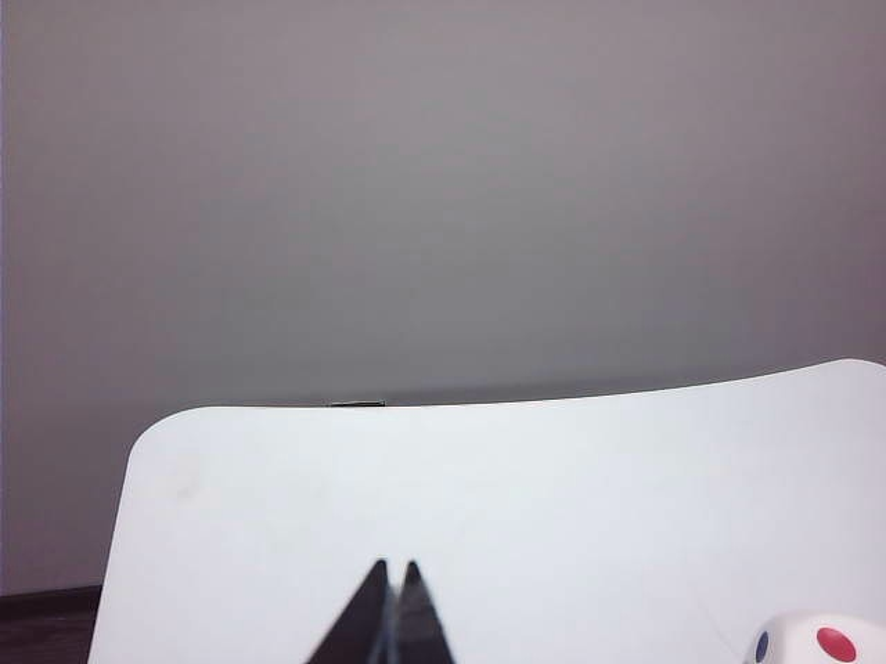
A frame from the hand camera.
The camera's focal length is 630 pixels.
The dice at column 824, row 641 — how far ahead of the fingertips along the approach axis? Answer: About 4.5 inches
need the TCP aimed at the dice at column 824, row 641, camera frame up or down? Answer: Down
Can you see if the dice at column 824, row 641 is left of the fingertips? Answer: No
